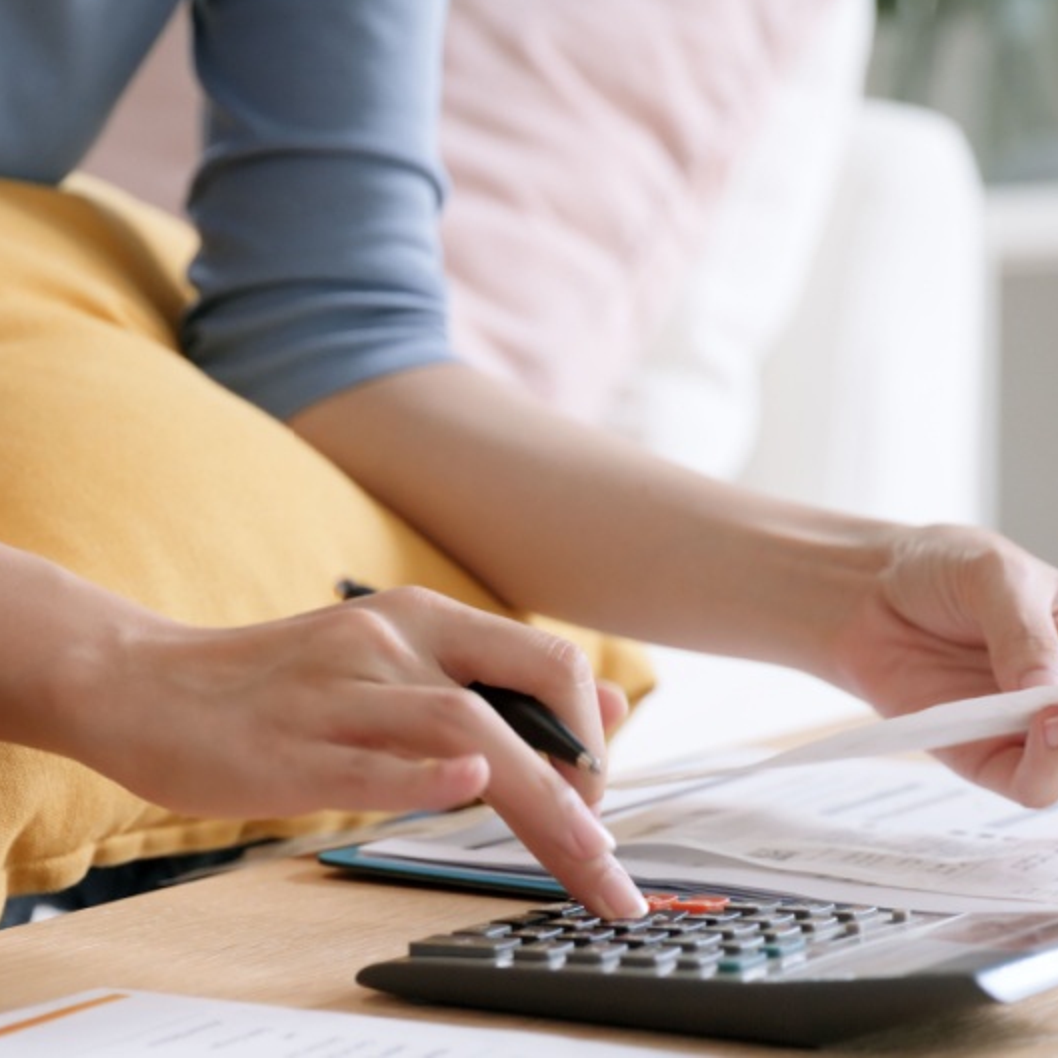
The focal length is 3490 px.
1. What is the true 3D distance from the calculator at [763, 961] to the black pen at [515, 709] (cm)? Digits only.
10.6
